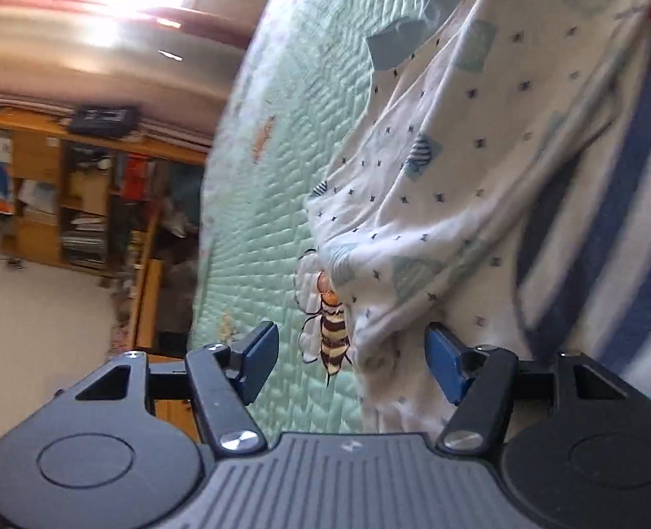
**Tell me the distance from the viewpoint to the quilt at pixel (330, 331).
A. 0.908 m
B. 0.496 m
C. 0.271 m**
C

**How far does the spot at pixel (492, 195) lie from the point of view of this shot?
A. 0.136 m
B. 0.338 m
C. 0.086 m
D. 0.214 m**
A

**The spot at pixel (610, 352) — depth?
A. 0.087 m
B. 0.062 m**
A

